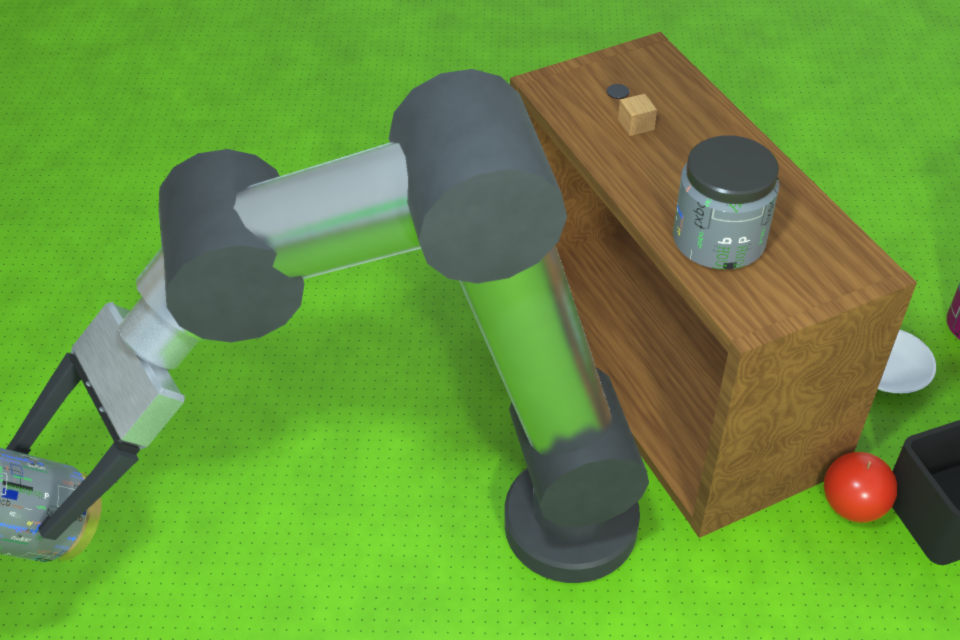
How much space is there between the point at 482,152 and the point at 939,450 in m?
0.716

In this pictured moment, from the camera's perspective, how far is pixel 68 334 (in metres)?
1.480

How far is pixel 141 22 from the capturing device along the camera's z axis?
6.328 ft

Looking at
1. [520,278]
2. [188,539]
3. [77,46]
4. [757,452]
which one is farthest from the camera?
[77,46]

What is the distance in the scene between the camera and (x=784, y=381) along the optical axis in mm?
1124

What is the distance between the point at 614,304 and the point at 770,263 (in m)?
0.371

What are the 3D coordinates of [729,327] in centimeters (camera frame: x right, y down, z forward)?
(22.2, 0.7, 107.5)

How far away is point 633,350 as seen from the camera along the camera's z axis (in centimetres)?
143.1

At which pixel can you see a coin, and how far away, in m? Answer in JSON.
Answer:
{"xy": [618, 91], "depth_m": 1.303}

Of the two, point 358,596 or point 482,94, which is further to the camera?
point 358,596

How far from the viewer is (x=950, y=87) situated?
179.2 centimetres

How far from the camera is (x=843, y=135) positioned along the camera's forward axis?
1.720m

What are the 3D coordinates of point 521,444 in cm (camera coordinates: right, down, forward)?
(4.1, 12.2, 117.7)

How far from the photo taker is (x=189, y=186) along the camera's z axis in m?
0.970

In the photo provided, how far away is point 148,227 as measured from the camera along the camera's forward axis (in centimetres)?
160.7

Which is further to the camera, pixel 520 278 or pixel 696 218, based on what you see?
pixel 696 218

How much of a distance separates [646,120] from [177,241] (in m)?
0.530

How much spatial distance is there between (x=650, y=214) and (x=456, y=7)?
0.894 meters
